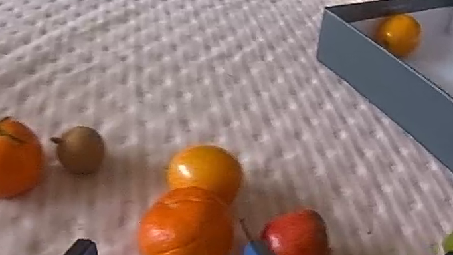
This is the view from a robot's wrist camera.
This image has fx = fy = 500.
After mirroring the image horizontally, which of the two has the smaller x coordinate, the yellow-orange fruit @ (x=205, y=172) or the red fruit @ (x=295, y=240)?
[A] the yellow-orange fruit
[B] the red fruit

B

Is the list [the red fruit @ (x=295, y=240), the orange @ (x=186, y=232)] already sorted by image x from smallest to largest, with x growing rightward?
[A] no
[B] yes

A

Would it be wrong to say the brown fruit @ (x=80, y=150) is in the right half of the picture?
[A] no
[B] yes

B

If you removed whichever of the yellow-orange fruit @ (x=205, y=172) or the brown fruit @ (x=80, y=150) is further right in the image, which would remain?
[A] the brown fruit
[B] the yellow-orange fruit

A

